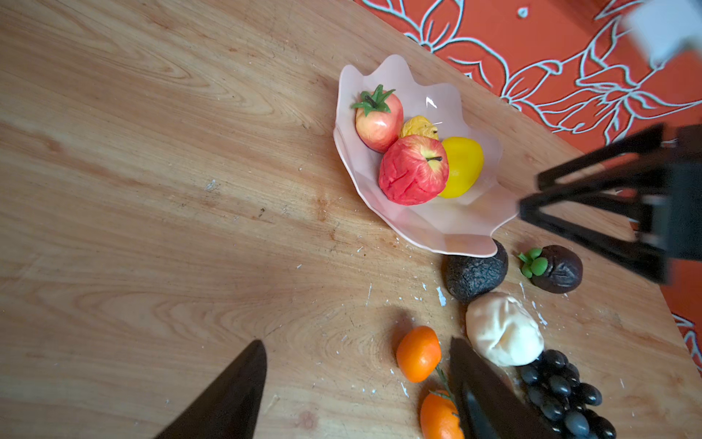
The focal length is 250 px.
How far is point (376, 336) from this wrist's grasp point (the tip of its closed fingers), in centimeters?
14.9

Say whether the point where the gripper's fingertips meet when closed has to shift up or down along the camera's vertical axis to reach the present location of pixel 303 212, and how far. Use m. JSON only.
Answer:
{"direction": "up", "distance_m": 0.050}

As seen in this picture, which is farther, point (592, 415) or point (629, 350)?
point (629, 350)

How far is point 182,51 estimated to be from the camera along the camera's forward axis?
264 mm

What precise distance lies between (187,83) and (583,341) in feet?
1.945

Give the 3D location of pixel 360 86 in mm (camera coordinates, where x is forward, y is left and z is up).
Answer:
(286, -7, 137)

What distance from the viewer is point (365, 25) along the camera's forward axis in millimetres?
446

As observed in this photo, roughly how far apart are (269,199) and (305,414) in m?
0.170

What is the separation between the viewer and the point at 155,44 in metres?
0.253

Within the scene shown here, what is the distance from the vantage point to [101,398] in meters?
0.146

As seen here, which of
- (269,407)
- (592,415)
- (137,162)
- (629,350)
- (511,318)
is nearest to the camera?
(269,407)

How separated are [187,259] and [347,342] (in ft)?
0.481

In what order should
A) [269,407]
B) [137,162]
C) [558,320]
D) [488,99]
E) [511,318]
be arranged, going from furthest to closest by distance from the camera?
[488,99] > [558,320] > [511,318] > [137,162] > [269,407]

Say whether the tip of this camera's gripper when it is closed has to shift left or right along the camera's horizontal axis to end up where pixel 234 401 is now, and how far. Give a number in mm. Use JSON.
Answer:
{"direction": "left", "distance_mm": 36}

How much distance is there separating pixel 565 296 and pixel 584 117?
0.480m

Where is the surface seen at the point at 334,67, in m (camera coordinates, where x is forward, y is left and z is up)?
(0.362, 0.030, 0.199)

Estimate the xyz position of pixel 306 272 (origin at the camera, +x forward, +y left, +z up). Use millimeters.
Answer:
(227, 45, -52)

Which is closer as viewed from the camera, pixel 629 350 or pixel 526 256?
pixel 526 256

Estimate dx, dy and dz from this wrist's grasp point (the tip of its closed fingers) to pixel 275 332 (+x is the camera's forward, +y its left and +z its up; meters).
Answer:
(0.102, 0.064, -0.040)

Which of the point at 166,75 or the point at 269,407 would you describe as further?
the point at 166,75

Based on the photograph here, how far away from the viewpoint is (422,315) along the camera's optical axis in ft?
0.859

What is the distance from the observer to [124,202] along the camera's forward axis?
189 mm

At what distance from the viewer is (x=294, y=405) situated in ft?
0.604

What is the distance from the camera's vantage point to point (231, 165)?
0.237 metres

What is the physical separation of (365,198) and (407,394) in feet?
0.557

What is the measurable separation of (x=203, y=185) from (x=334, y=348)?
0.581ft

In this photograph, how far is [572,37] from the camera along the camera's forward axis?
49.2 cm
